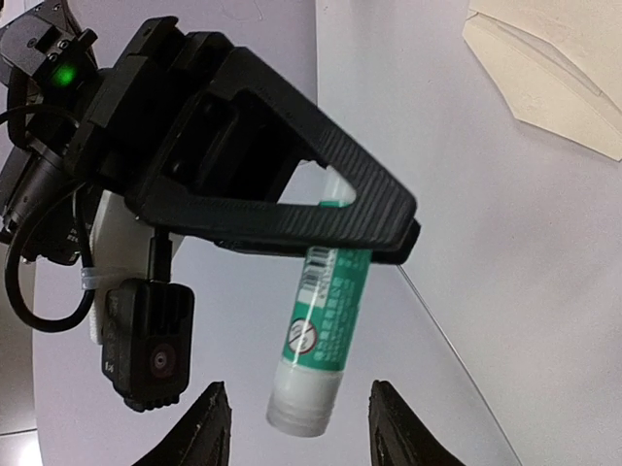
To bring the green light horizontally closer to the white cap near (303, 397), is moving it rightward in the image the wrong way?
No

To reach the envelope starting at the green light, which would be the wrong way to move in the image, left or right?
Left

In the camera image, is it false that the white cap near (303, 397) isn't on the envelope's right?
No

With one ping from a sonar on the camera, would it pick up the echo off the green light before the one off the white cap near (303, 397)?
No

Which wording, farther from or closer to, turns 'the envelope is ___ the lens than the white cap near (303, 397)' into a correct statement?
Farther from

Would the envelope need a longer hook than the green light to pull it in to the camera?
Yes

